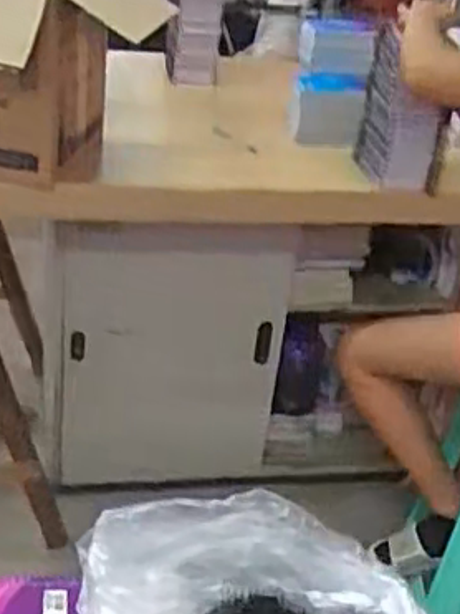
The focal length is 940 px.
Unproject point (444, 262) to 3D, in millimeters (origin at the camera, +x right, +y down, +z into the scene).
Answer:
(462, -92, 2086)

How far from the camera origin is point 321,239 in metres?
1.928

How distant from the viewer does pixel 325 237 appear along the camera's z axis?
1.913 meters

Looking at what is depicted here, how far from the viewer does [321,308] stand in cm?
205.8

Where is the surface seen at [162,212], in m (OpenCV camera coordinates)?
(-0.109, -0.149, 1.559)

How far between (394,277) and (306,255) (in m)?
0.277

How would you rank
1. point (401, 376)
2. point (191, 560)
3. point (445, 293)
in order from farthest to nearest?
point (445, 293)
point (401, 376)
point (191, 560)

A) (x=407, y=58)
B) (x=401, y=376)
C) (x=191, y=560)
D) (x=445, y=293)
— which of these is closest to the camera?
(x=191, y=560)

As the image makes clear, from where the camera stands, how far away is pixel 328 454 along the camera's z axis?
86.80 inches

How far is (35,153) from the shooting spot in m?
1.441

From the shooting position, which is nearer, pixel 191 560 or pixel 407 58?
pixel 191 560

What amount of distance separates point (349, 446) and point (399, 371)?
1.484ft

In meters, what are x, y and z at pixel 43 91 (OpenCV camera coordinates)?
(-0.267, -0.304, 1.396)

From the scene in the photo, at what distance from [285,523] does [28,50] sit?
0.805 meters

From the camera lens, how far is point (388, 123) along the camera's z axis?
1598 mm

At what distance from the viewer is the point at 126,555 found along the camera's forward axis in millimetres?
750

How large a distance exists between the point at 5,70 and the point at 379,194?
2.088ft

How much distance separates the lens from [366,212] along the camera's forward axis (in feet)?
5.503

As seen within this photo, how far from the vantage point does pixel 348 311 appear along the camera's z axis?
2055 mm

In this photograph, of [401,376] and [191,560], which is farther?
[401,376]

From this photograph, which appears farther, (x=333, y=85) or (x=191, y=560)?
(x=333, y=85)

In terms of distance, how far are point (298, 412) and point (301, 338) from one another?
0.615ft

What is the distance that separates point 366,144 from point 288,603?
1027 millimetres
